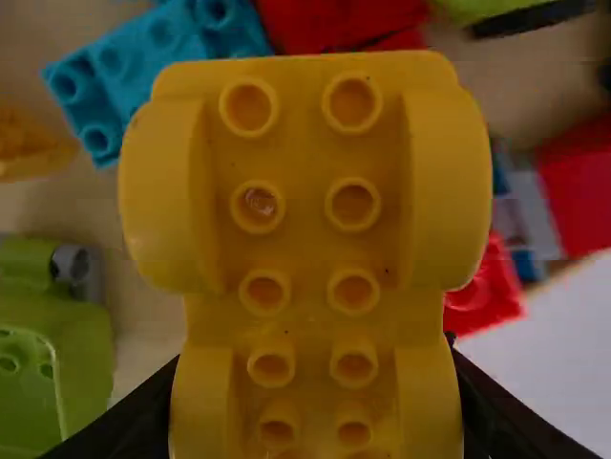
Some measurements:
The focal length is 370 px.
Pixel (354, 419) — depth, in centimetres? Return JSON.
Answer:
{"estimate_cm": 7.6}
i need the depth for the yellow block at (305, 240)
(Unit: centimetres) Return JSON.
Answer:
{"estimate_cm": 6.9}
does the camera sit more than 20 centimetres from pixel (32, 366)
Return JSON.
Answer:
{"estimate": false}
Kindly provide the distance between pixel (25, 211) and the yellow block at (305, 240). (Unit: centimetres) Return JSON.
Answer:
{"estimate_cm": 13.5}
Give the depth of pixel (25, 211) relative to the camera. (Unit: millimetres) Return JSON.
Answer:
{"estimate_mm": 144}
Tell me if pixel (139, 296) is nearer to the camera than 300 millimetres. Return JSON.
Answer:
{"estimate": true}
